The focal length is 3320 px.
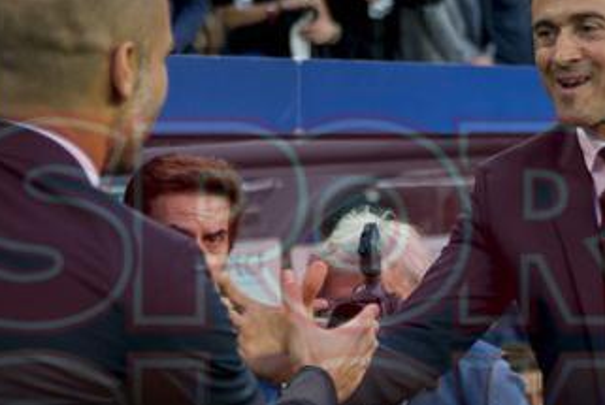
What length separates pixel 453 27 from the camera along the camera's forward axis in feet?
57.0

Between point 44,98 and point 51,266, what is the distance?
264 millimetres

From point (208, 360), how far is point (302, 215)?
8.14 meters

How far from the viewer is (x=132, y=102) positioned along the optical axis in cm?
423

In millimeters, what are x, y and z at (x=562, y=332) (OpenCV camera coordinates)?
(449, 224, 5712)

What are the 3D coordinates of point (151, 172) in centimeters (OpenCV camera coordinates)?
(-30, -6, 664)

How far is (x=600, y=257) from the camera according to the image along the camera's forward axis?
18.6ft

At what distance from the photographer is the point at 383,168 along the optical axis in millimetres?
13204

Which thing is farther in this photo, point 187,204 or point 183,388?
point 187,204

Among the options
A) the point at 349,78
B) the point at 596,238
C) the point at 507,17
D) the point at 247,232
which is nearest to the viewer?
the point at 596,238

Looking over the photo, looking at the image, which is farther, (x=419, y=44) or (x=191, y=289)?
(x=419, y=44)

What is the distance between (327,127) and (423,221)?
1.88 meters

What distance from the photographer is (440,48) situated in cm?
1713

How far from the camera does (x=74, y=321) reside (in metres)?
3.98

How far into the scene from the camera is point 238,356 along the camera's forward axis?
13.7ft

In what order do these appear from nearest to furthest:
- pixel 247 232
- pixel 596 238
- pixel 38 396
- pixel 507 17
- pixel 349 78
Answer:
pixel 38 396
pixel 596 238
pixel 247 232
pixel 349 78
pixel 507 17

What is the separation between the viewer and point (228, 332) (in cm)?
414

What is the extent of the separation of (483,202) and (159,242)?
6.65 feet

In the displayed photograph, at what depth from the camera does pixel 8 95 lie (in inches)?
166

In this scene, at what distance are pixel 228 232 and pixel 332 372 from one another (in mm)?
1652

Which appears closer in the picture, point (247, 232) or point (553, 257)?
point (553, 257)

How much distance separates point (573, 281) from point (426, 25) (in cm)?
1143

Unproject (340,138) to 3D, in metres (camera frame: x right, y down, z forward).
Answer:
(0.16, -0.28, 14.41)
